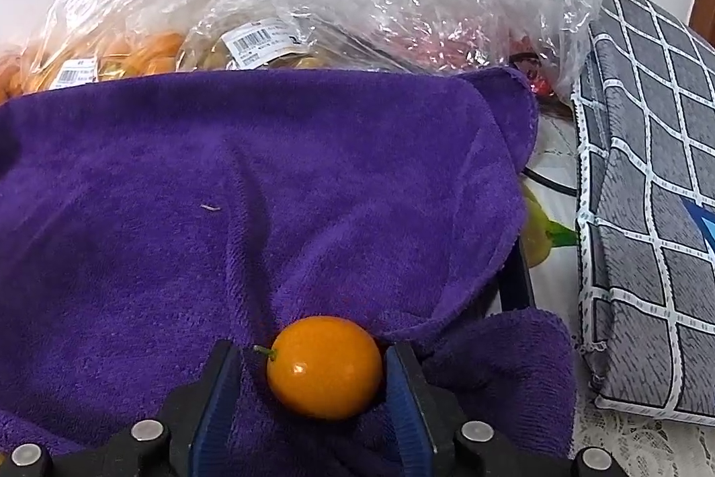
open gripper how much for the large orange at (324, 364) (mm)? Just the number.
33
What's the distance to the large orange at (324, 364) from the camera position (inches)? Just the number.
4.4
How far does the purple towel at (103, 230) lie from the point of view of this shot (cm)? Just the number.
18.7
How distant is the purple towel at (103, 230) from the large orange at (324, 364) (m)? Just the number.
0.136
